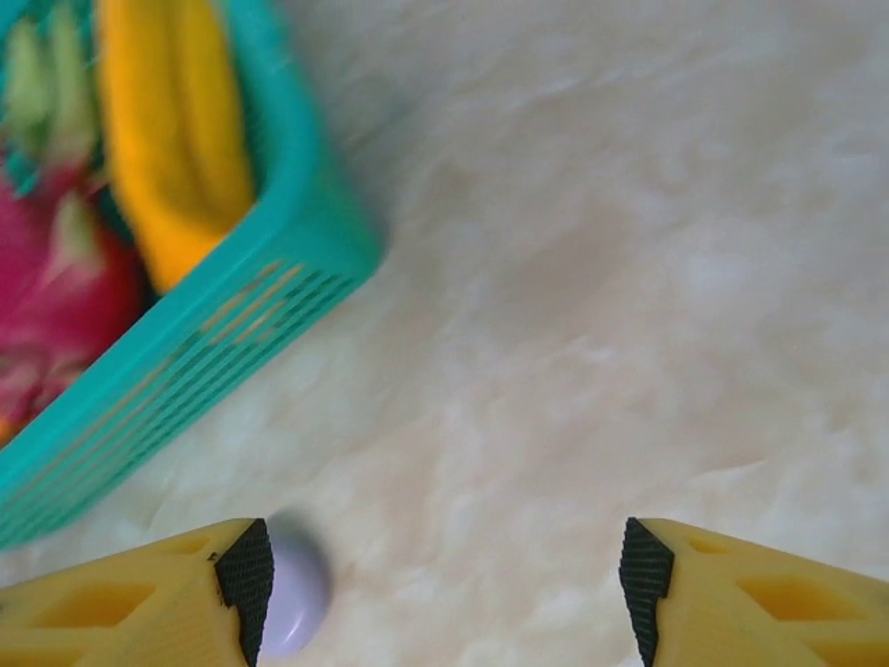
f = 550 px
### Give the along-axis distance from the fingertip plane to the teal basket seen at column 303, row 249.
12.5 centimetres ahead.

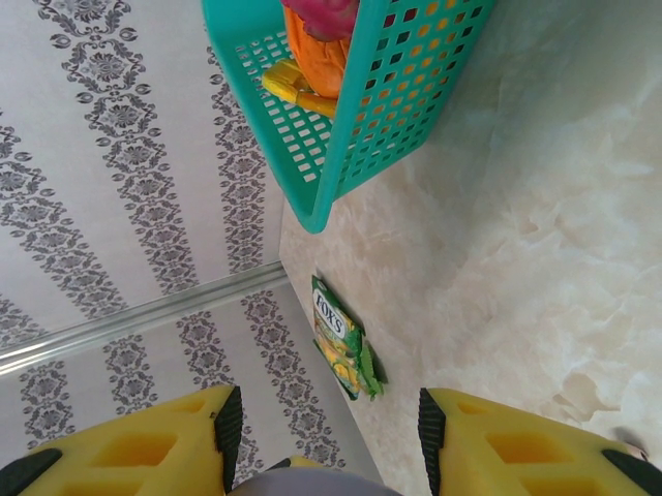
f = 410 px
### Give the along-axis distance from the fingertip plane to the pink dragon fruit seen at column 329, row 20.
19.0 centimetres ahead.

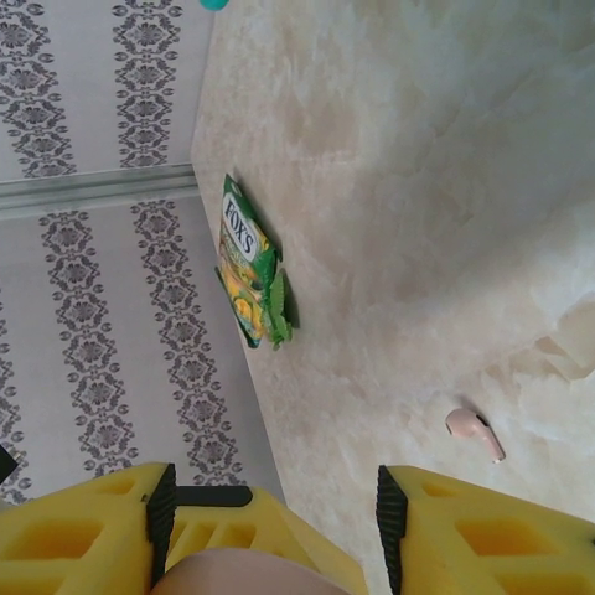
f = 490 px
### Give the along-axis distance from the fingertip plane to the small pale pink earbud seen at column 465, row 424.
12.9 centimetres ahead.

